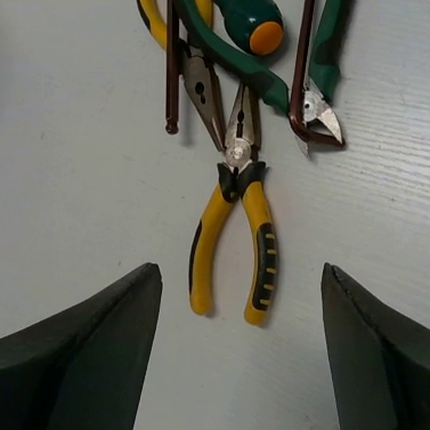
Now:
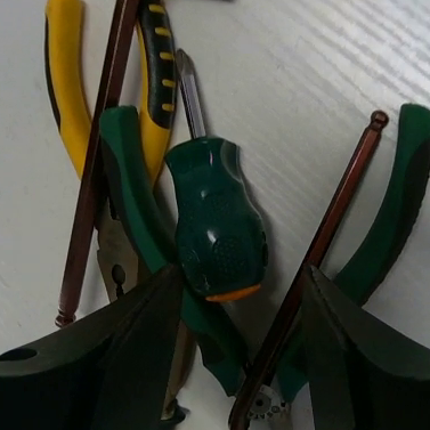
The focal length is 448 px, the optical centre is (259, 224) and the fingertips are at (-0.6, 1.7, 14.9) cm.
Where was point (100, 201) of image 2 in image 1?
[180, 52]
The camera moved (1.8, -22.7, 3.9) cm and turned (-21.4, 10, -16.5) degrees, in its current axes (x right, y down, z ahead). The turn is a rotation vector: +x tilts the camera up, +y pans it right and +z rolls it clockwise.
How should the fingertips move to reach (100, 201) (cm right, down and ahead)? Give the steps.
Same point in image 1: (180, 52)
Lens distortion: small
Without the rotation = (180, 52) rotated by (21.4, -10, 16.5) degrees = (162, -235)
Shift in y = -235 - 201 = -436 px
Pixels from centre = -235 - 224 = -459 px
Depth = (focal length × move down - pixels from centre × move ahead) / shift = (448 × (-22.7) - (-459) × 3.9) / (-436) = (-10169.6 - (-1790.1)) / (-436) = -8379.5 / (-436) = 19.2 cm
Right of the camera = (x - centre x) × depth / focal length = (100 - 259) × 19.2 / 448 = -6.8 cm
Down from the camera = (y - centre y) × depth / focal length = (201 - 224) × 19.2 / 448 = -1.0 cm
Offset = (right, down, depth) - fingertips = (-6.8, -1.0, 19.2) - (-0.6, 1.7, 14.9) = (-6.2, -2.7, 4.3) cm
Between the fingers? no
